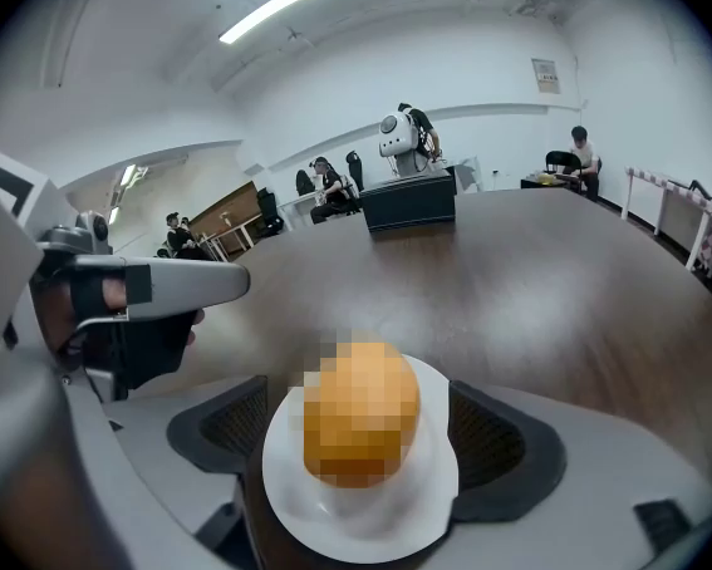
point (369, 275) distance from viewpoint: 0.310 meters
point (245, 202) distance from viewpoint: 4.027 meters
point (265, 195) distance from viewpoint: 3.531 meters
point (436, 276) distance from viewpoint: 0.256 meters
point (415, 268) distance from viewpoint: 0.289 meters
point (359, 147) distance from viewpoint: 2.909 meters
